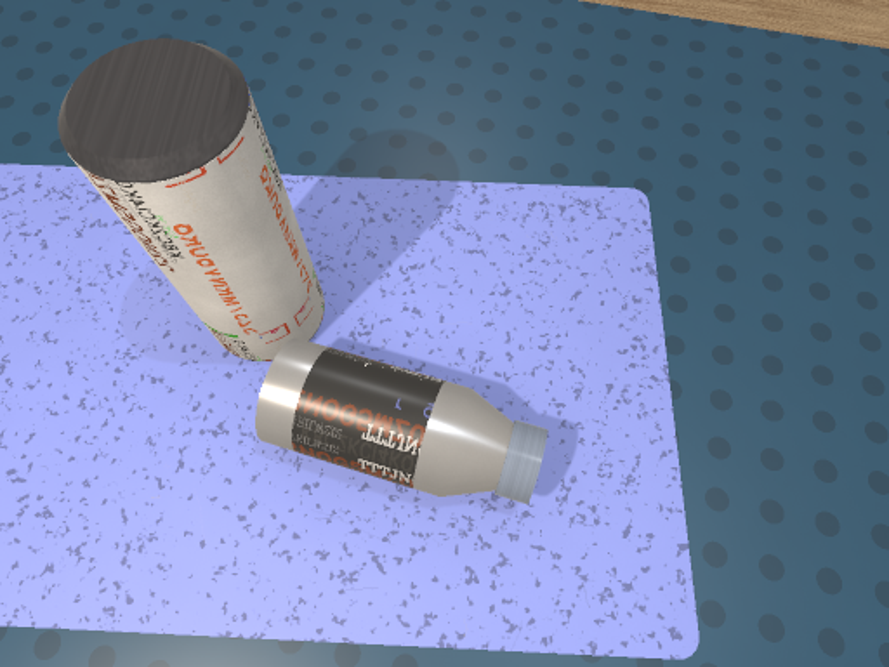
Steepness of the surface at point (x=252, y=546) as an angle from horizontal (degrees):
0
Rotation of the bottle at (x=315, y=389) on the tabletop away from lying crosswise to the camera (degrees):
17
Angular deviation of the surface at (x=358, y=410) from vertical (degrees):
77
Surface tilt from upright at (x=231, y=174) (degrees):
0
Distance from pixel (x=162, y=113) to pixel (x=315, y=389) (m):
0.106
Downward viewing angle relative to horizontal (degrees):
65
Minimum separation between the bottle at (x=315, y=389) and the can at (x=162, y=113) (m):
0.007
